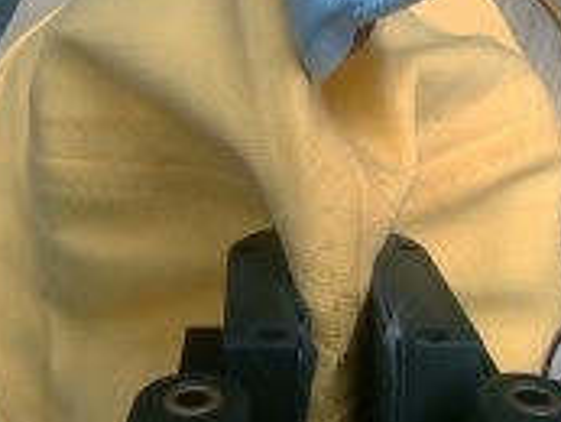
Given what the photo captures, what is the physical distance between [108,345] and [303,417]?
75 mm

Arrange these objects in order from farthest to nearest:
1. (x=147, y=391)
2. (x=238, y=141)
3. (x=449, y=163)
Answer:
1. (x=449, y=163)
2. (x=238, y=141)
3. (x=147, y=391)

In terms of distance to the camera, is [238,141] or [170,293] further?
[170,293]

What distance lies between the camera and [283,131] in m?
0.093

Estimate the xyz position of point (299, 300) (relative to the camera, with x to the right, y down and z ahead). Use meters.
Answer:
(0.002, 0.012, 0.090)

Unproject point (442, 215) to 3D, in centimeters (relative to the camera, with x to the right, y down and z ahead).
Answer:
(3.0, 0.1, 13.1)

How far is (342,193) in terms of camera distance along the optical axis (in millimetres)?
93

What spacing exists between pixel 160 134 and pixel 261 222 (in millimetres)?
23

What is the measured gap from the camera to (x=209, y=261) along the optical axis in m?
0.131

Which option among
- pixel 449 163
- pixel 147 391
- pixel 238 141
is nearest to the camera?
pixel 147 391

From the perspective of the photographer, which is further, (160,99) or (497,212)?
(497,212)

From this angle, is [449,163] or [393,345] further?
[449,163]

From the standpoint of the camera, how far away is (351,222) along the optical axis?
0.093m

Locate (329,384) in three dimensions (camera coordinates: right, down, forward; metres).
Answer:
(0.006, 0.022, 0.090)

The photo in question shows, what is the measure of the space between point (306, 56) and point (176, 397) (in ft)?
0.151

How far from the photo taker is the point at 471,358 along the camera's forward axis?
0.260 ft

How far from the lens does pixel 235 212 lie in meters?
0.127

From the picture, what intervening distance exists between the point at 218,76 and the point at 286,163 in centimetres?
1.7

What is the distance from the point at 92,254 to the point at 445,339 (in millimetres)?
78

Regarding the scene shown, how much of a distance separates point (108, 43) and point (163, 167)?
0.023 m

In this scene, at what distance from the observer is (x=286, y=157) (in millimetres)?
93

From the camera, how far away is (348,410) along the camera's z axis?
0.091 metres

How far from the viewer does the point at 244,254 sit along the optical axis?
0.104 metres
